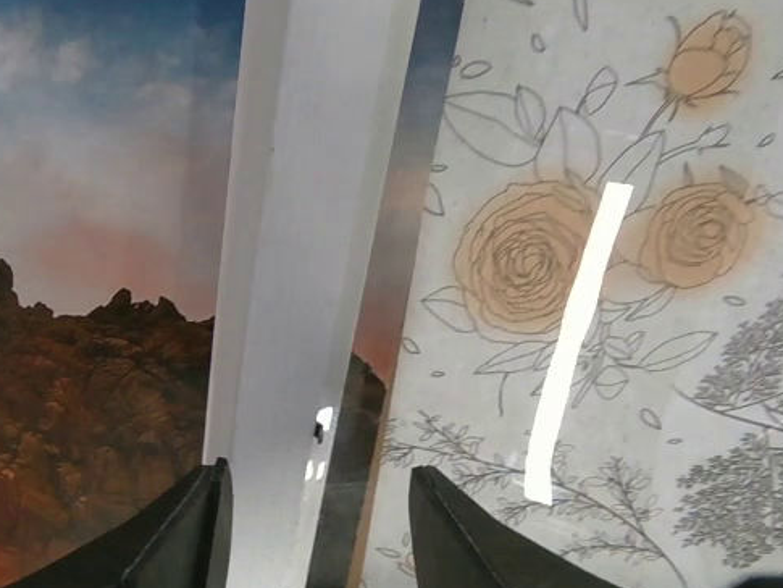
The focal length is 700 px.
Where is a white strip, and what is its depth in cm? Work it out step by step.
Position in the image: (580, 306)
Edges: (532, 499), (615, 183)
Size in pixels = √((615 - 532)² + (499 - 183)²) = 327 px
True size ≈ 8.8 cm
Distance from the camera = focal length × true size / size in pixels = 700 × 8.8 / 327 = 18.8 cm
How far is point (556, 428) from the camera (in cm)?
19.0
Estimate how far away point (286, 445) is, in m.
0.152
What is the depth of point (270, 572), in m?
0.167
